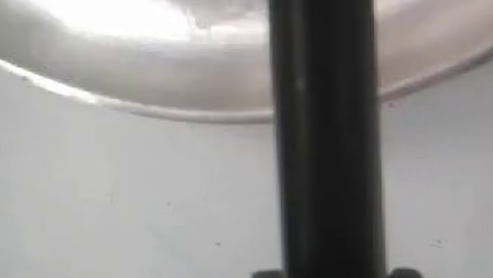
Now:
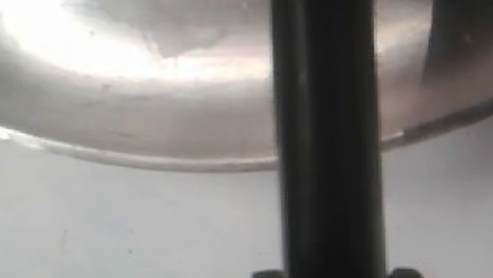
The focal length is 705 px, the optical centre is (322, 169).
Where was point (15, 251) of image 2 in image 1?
[72, 203]
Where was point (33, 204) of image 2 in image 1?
[90, 159]
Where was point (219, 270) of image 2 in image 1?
[250, 221]
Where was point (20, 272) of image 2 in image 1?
[76, 223]
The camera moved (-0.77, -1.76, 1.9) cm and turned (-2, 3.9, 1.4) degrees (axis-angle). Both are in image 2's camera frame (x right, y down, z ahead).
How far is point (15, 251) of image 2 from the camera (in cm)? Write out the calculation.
In image 1: (72, 203)
Lens distortion: small
Corrected for the turn = (72, 203) rotated by (2, -3.9, -1.4) degrees = (18, 186)
Disparity in y = 186 − 251 = -65 px
Pixels from centre = 186 − 169 = 17 px
Depth = (focal length × move down − pixels from centre × move ahead) / disparity = (705 × (-1.76) − 17 × 1.9) / (-65) = (-1240.8 − 32.3) / (-65) = -1273.1 / (-65) = 19.6 cm
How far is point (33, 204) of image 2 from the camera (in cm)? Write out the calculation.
In image 1: (90, 159)
Lens distortion: small
Corrected for the turn = (90, 159) rotated by (2, -3.9, -1.4) degrees = (35, 140)
Disparity in y = 140 − 204 = -64 px
Pixels from centre = 140 − 169 = -29 px
Depth = (focal length × move down − pixels from centre × move ahead) / disparity = (705 × (-1.76) − (-29) × 1.9) / (-64) = (-1240.8 − (-55.1)) / (-64) = -1185.7 / (-64) = 18.5 cm
